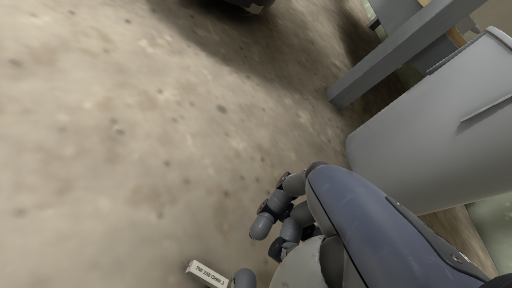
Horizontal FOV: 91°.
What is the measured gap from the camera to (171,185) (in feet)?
0.786

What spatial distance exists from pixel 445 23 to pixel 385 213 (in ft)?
1.603

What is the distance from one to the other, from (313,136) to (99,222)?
0.347 metres

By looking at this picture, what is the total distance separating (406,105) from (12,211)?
48.5cm

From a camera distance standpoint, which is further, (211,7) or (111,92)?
(211,7)

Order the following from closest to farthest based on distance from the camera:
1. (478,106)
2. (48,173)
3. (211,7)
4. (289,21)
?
(48,173) → (478,106) → (211,7) → (289,21)

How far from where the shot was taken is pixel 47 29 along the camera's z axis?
9.76 inches

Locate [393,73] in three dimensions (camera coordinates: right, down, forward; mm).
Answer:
(670, -344, 1221)

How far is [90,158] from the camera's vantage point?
21.0 cm

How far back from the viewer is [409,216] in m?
0.092

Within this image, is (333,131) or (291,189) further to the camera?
(333,131)

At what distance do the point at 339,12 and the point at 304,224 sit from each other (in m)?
1.311

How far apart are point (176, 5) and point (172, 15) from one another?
0.034m

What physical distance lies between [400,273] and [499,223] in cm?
89.5

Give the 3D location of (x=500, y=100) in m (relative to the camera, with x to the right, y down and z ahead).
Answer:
(0.294, -0.052, 0.302)

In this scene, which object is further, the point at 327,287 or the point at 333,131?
the point at 333,131

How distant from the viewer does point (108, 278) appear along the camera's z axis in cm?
17.6

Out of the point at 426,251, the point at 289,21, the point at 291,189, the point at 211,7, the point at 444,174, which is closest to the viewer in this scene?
the point at 426,251

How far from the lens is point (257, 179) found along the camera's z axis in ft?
1.019

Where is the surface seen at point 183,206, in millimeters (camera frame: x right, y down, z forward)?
(-68, 59, 236)

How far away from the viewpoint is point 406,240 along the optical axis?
7.7 centimetres

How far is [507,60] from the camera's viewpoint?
1.000 ft

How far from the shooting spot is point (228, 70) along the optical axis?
1.303 feet
